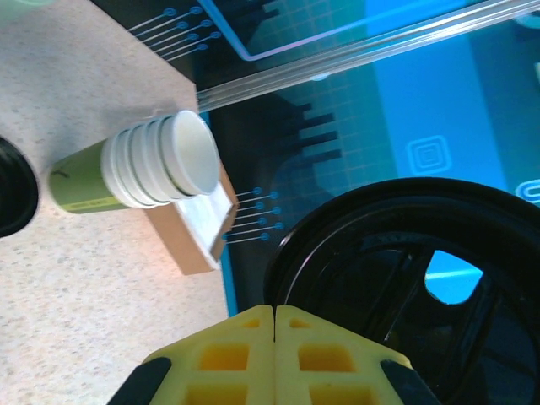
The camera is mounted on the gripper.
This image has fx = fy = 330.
Going by depth from the camera, is the spot at pixel <97, 119> the nearer one relative to the spot at pixel <111, 193>? Write 1 for yes and 0 for no.
=> 0
Range to the spot at pixel <144, 162>, in mm? No need to be exact.
=> 304 mm
How far do you reckon the spot at pixel <132, 54> is from the spot at pixel <144, 162>, in mm? No need to be exact.
=> 363 mm
Find the depth of the spot at pixel <193, 126>. Report lengths in mm. No need to be exact.
=> 341 mm
is the camera less than 1000 mm away from the spot at pixel <132, 54>
Write 1 for yes and 0 for no.
=> 1
